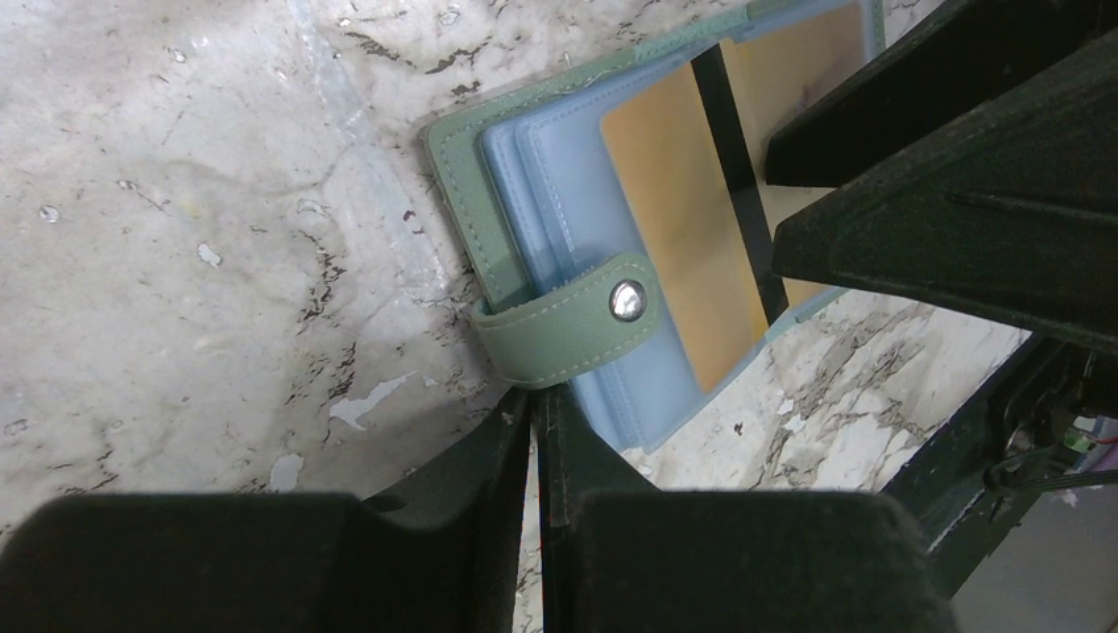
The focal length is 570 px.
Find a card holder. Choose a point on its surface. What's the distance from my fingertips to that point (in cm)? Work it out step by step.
Where the fingertips would meet: at (536, 395), depth: about 14.9 cm
Card holder: at (560, 164), depth: about 13.0 cm
Forward = object depth - fingertip depth = 13.0 - 14.9 = -1.9 cm
Right of the fingertips: about 0.6 cm
Down from the fingertips: about -5.5 cm
Total distance = sqrt(forward^2 + right^2 + down^2) = sqrt((-1.9)^2 + 0.6^2 + (-5.5)^2) = 5.8 cm
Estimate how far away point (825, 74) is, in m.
0.175
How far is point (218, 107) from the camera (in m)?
0.105
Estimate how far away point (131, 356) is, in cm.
10.7
